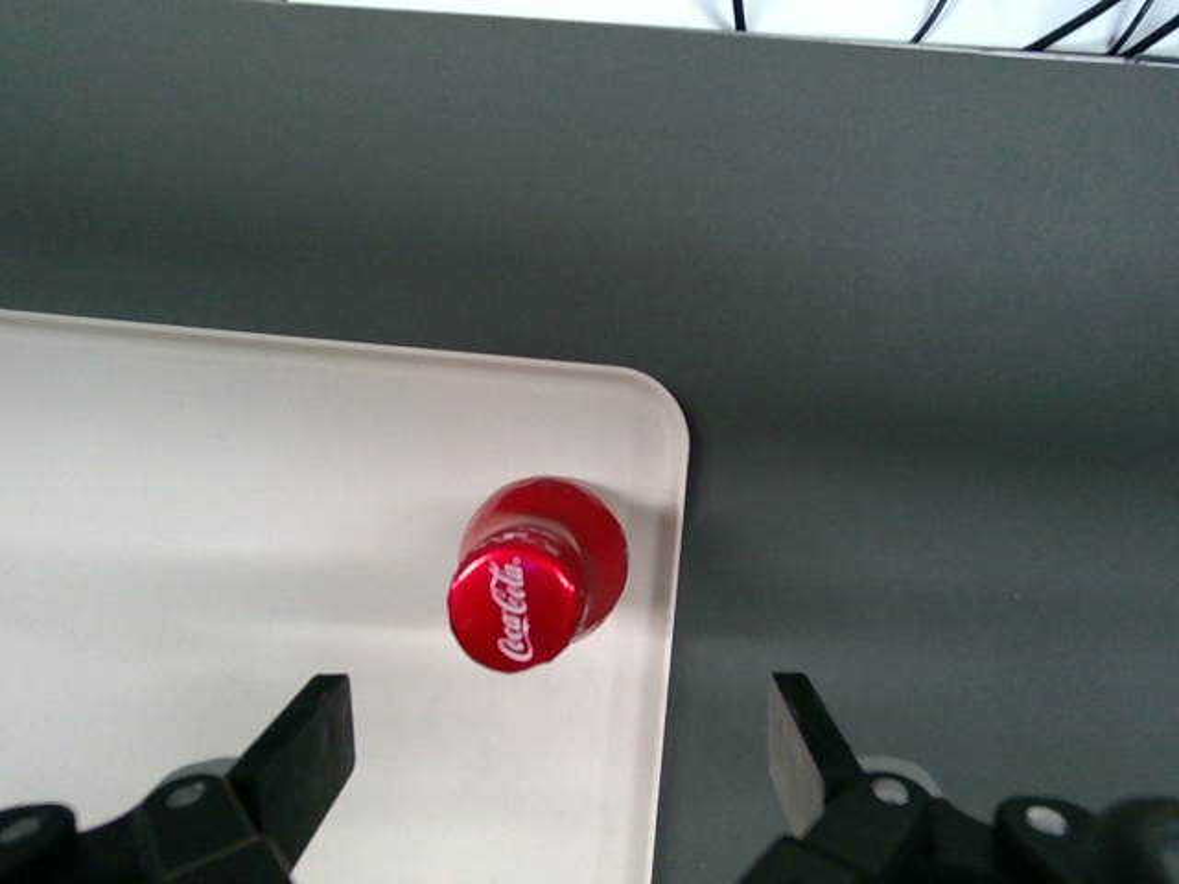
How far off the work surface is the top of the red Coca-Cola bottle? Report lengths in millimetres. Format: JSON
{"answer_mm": 182}
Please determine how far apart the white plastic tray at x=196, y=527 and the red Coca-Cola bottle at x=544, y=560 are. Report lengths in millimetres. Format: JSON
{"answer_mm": 246}
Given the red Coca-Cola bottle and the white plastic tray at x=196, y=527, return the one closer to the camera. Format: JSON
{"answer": "red Coca-Cola bottle"}
